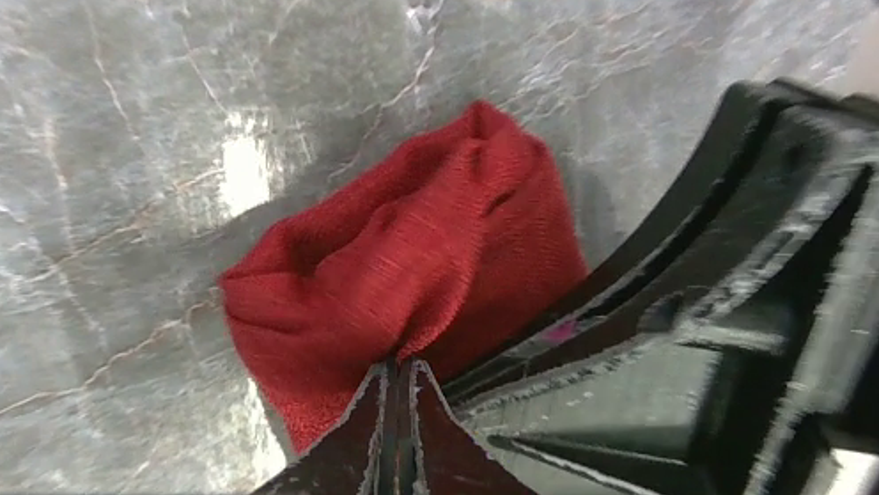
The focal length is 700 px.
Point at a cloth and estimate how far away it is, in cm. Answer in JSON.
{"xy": [429, 261], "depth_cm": 13.9}
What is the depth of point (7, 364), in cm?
13.3
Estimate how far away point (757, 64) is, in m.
0.211
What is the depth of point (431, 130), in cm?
16.4
